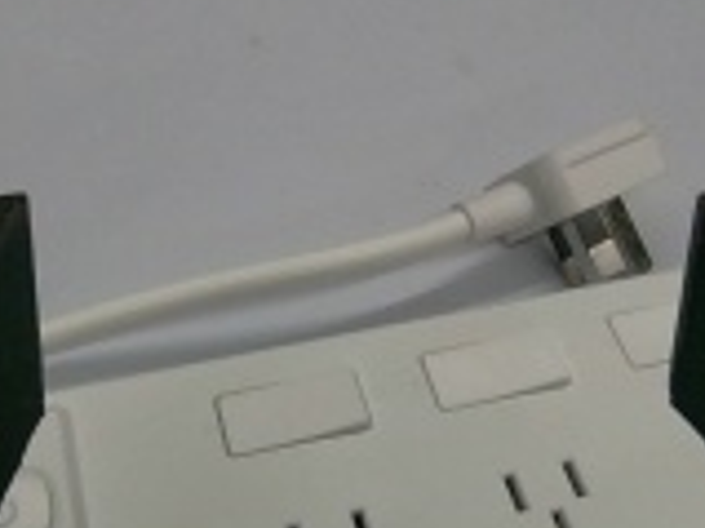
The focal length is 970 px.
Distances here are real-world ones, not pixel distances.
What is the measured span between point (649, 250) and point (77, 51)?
0.171 metres

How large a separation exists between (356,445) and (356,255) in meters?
0.048

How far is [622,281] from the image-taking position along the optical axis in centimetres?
22.1

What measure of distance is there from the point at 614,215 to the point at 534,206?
0.024 metres

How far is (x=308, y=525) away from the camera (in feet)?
0.595

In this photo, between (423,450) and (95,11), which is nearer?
(423,450)

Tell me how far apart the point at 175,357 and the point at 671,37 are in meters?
0.187

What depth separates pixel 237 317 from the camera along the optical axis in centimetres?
23.5

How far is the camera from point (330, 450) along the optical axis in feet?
0.624

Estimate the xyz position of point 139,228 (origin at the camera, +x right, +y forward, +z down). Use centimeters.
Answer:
(-5.5, 24.7, -0.9)

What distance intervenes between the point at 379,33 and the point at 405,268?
0.086 metres

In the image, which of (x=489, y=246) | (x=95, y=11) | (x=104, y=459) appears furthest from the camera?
(x=95, y=11)

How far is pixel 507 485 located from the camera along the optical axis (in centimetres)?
19.0

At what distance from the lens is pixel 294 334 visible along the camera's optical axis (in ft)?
0.768

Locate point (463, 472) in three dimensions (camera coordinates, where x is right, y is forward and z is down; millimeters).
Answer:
(21, 190, 41)

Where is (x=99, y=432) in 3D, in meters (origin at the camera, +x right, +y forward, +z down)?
(-0.050, 0.187, 0.033)

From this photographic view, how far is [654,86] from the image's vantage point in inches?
11.54

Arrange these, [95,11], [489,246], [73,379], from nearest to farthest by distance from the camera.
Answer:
1. [73,379]
2. [489,246]
3. [95,11]

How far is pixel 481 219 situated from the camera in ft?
0.752

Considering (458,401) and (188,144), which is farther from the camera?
(188,144)

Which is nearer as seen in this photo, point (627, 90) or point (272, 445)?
point (272, 445)

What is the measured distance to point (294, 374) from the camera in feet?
0.653

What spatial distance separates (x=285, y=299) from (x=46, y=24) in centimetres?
12.0
